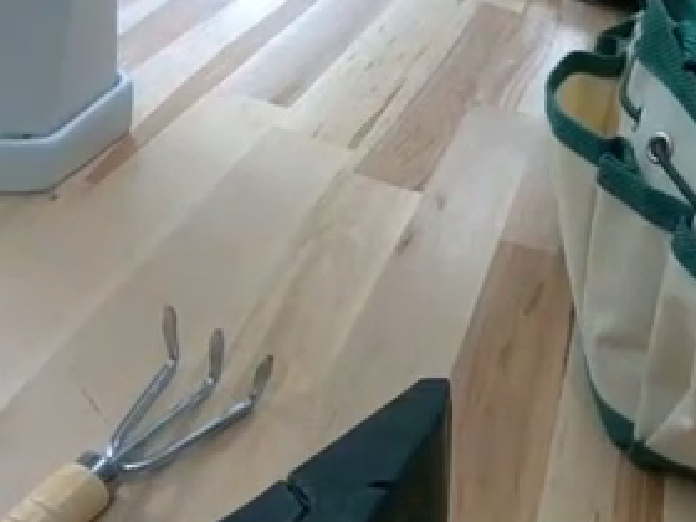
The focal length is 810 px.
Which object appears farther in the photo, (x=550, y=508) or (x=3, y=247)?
(x=3, y=247)

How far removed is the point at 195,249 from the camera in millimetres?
347

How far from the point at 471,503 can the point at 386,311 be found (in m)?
0.093

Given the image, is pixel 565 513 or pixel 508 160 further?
pixel 508 160

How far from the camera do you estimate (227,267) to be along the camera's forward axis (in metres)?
0.341

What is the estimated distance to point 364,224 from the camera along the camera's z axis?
371mm

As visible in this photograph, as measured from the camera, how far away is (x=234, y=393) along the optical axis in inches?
11.49

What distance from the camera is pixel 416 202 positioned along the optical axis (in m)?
0.389

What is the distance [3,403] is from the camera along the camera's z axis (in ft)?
0.925

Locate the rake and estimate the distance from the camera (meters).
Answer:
[120,448], 0.266 meters

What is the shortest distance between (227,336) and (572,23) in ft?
1.340

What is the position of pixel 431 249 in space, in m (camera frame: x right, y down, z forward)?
(0.038, -0.005, 0.361)

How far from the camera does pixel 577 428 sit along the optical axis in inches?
11.41

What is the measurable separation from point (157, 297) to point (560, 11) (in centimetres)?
42.0

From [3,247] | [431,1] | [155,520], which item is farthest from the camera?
[431,1]

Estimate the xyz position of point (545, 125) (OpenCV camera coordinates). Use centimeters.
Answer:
(11.5, -7.9, 46.1)

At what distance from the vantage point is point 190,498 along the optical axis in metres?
0.258

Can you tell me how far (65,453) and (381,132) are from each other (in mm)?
232
